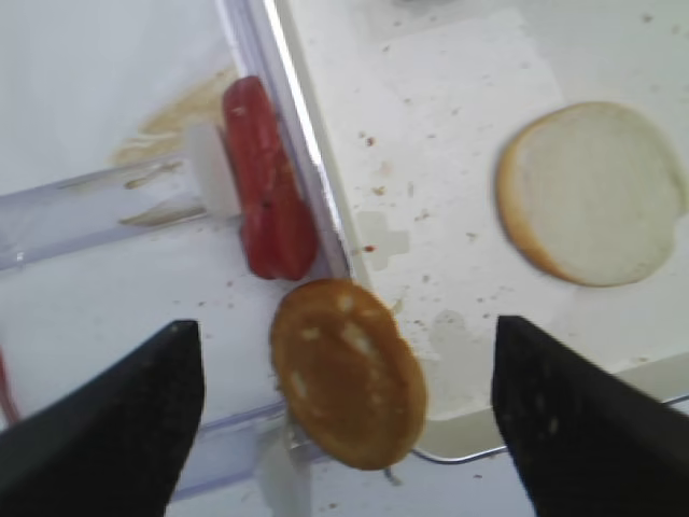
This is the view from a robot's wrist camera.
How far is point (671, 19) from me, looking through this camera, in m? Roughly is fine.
about 0.27 meters
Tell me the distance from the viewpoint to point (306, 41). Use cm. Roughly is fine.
about 26 centimeters
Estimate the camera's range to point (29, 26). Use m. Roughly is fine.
about 0.25 meters
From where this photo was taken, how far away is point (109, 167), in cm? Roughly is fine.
about 26 centimeters
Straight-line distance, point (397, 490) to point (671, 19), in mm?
about 281 millimeters
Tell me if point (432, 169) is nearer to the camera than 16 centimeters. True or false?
false
